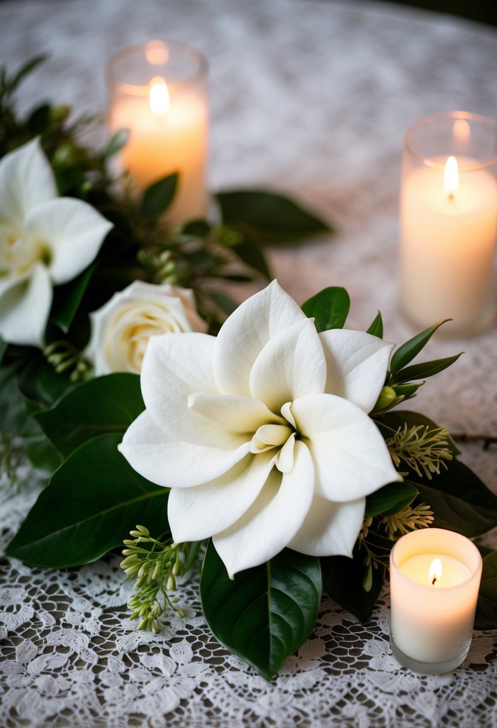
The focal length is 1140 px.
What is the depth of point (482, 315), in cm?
62.8
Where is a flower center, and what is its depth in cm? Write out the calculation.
Pixel: (277, 440)
Opposite edges: (277, 469), (283, 405)
Size in pixels = √((283 - 277)² + (469 - 405)²) = 64 px
True size ≈ 2.5 cm
Distance = focal length × true size / size in pixels = 1140 × 2.5 / 64 = 44.5 cm
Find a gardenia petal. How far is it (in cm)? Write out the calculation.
Pixel: (269, 516)
Opposite edges: (228, 573), (311, 459)
Size in pixels = √((311 - 228)² + (573 - 459)²) = 141 px
True size ≈ 5.3 cm
Distance = focal length × true size / size in pixels = 1140 × 5.3 / 141 = 42.9 cm
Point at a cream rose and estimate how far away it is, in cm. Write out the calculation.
Pixel: (139, 324)
Opposite edges: (87, 355), (192, 293)
Size in pixels = √((192 - 87)² + (355 - 293)²) = 122 px
True size ≈ 5.6 cm
Distance = focal length × true size / size in pixels = 1140 × 5.6 / 122 = 52.3 cm
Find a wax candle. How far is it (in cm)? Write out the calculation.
Pixel: (162, 120)
Opposite edges: (146, 44), (183, 221)
Size in pixels = √((183 - 146)² + (221 - 44)²) = 181 px
True size ≈ 10.9 cm
Distance = focal length × true size / size in pixels = 1140 × 10.9 / 181 = 68.7 cm
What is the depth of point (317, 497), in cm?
43.6
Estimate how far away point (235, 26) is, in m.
0.928
